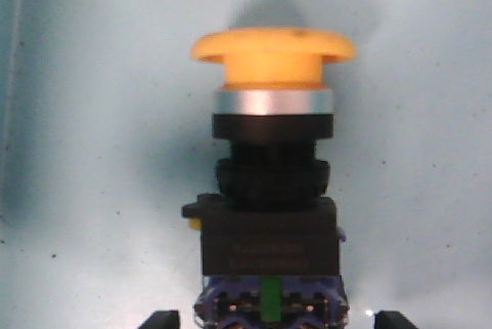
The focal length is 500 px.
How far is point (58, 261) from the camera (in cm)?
15.3
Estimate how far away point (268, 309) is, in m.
0.12
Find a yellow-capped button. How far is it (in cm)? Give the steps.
Position in the image: (261, 57)
Endpoints: (197, 59), (352, 57)
Span in pixels = sqrt((352 - 197)^2 + (59 - 57)^2) = 155 px
True span ≈ 3.7 cm
Depth = focal length * true span / span in pixels = 500 * 3.7 / 155 = 11.9 cm
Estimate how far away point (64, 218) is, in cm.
15.1
